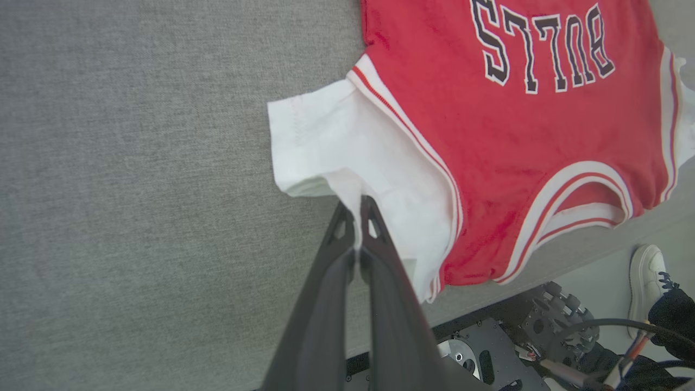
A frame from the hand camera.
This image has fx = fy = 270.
Operator: Verify: pixel <492, 296> has smaller depth from the camera than pixel <88, 288>. Write 1 for yes and 0 for no.
Robot: 0
Operator: Estimate the real-world distance between pixel <171, 328> and pixel <588, 16>. Use millimeters.
Robot: About 387 millimeters
Operator: What depth does the camera see pixel <588, 16> at? Use millimeters.
Robot: About 219 millimeters
Operator: What depth does the camera see pixel <164, 110> at? Use millimeters.
Robot: About 130 millimeters
Operator: What's the camera's distance to pixel <171, 328>? Use millimeters.
Robot: About 136 millimeters
Operator: Pixel <164, 110> and pixel <118, 91>: distance? Use millimeters.
Robot: About 22 millimeters
Operator: Compute the depth of pixel <118, 91> in camera coordinates. Use millimeters.
Robot: About 124 millimeters
